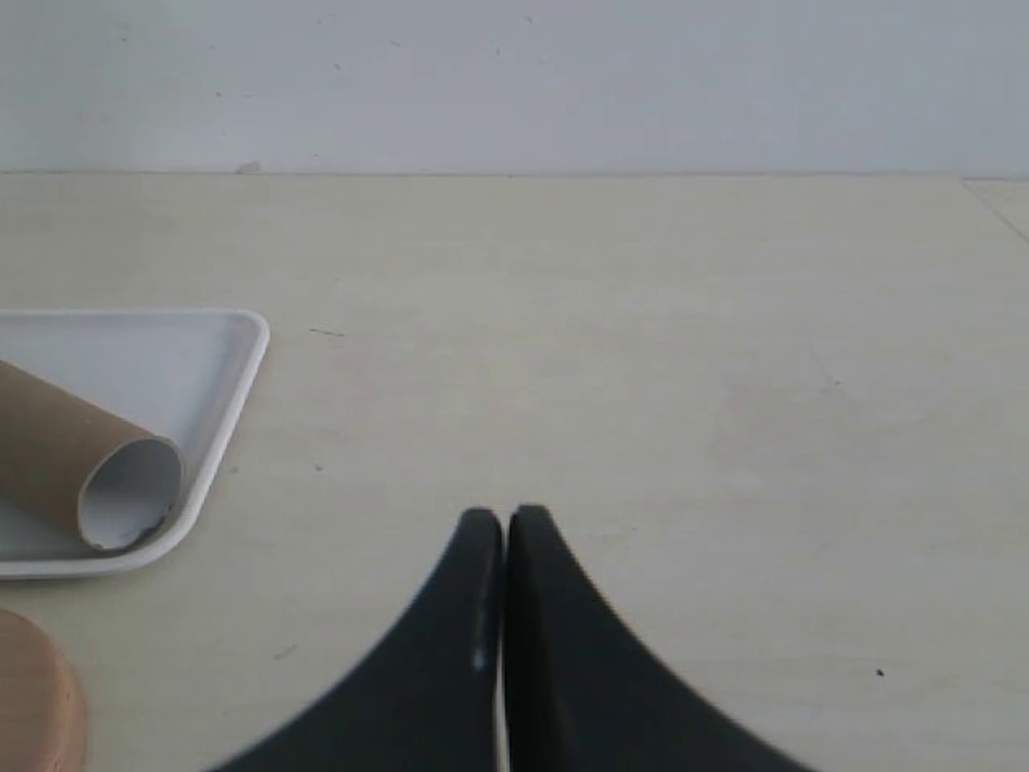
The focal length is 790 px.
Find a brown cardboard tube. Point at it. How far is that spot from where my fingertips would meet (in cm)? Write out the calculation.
Where the fingertips would meet: at (508, 562), depth ≈ 12.0 cm
Brown cardboard tube: at (84, 470), depth ≈ 31.7 cm
Forward = object depth - fingertip depth = 31.7 - 12.0 = 19.7 cm
Right of the fingertips ≈ -16.9 cm
Down from the fingertips ≈ 1.5 cm
Total distance = √(forward² + right² + down²) = √(19.7² + (-16.9)² + 1.5²) = 26.0 cm
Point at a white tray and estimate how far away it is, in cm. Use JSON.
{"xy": [177, 369], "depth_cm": 44.3}
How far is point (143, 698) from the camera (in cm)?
28.5
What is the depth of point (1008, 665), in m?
0.291
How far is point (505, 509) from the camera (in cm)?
35.7
